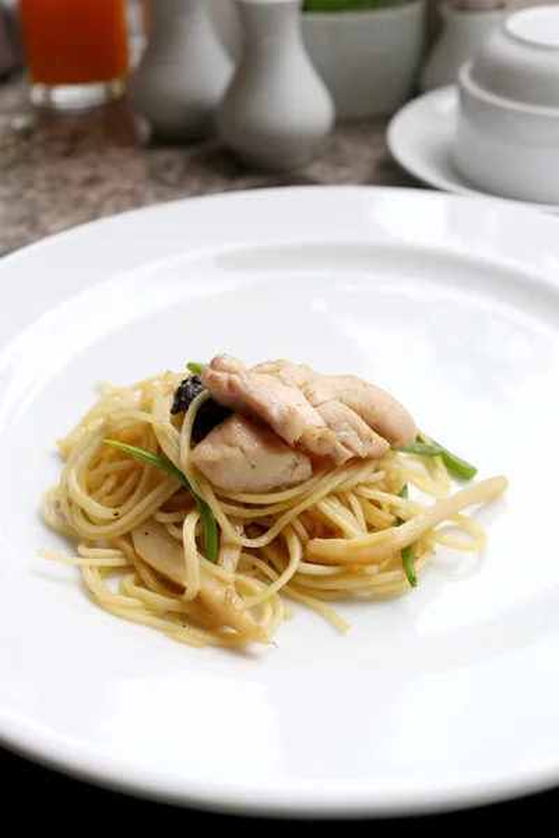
Q1. I'd like the real length of the sliced chicken meat at (312, 408), please. Measure in m. Format: JSON
A1. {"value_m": 0.072}

Q2. How long does the chicken strip at (273, 407) measure from end to end in m? Format: JSON
A2. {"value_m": 0.055}

Q3. How far away from the viewer does the chopped scallion garnish at (182, 478) sit in m? Format: JSON
A3. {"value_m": 0.500}

Q4. Compute the depth of the chicken strip at (273, 407) in camera coordinates. Measure in m. Format: JSON
A4. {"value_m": 0.484}

Q5. How far off is the cooked pasta at (252, 527) from whoever took this picture in m? Format: JSON
A5. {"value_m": 0.506}

Q6. how long the cooked pasta at (252, 527) in real life
Measure in m. Format: JSON
A6. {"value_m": 0.144}

Q7. What's the z-distance of the sliced chicken meat at (312, 408) from the camera in m? Format: JSON
A7. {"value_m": 0.498}

